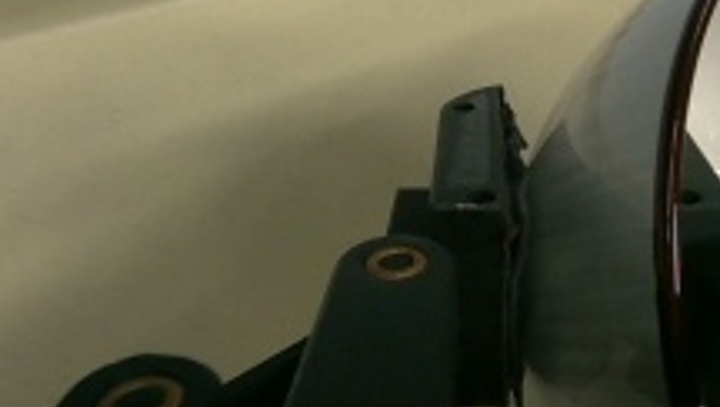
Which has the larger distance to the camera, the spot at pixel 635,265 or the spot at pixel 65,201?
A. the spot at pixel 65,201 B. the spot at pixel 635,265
A
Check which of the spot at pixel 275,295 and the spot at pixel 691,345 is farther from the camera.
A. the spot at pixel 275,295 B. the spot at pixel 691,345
A
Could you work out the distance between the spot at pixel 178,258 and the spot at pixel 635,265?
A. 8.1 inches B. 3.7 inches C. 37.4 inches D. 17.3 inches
B
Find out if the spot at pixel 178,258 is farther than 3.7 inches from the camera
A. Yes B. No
A
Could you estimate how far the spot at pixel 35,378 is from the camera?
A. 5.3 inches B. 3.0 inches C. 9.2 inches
A
